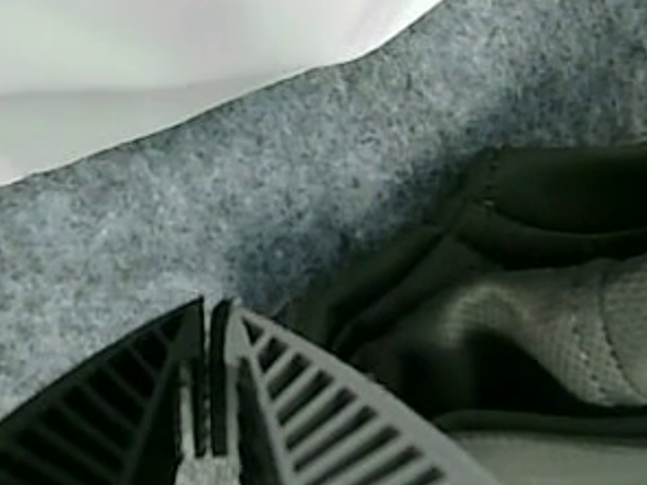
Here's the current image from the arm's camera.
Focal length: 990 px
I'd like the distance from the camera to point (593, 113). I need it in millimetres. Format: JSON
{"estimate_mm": 186}
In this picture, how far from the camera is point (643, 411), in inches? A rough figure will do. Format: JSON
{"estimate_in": 6}
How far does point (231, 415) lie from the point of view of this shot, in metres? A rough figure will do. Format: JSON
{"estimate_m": 0.12}
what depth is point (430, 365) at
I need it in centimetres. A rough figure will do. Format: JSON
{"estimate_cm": 15}
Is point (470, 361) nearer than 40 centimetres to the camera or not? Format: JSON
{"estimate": true}
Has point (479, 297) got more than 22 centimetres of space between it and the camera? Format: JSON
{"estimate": false}
